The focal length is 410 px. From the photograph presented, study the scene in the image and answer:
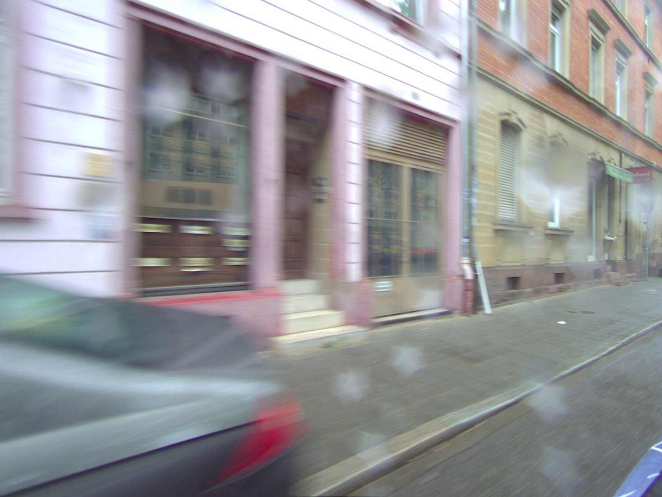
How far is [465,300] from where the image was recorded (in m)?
7.61

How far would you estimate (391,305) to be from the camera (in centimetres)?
665

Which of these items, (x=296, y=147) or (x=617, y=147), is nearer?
(x=296, y=147)

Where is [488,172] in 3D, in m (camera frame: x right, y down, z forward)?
(3.21, -1.48, 8.31)

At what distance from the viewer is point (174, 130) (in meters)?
4.30

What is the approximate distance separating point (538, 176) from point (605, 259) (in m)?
5.35

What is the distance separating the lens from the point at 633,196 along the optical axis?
15.3 meters

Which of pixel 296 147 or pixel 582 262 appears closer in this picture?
pixel 296 147

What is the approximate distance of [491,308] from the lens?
26.1ft

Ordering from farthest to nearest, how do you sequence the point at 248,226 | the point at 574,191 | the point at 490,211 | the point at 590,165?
1. the point at 590,165
2. the point at 574,191
3. the point at 490,211
4. the point at 248,226

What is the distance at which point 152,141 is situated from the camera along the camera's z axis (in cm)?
895

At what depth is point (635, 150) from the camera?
49.0ft

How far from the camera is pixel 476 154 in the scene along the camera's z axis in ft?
25.5

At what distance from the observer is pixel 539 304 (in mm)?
8765

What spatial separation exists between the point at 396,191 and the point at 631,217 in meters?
13.4

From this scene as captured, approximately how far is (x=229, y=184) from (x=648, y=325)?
7.49 metres

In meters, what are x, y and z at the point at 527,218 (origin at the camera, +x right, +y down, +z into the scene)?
(4.54, -0.68, 9.43)

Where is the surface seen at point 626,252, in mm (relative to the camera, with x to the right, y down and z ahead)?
(10346, 122, 14306)

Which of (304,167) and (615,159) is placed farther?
(615,159)

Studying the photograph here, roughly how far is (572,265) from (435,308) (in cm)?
595

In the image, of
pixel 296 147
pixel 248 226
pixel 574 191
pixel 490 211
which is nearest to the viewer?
pixel 248 226

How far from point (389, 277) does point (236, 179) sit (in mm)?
2831

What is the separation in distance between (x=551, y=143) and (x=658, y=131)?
11.1 metres
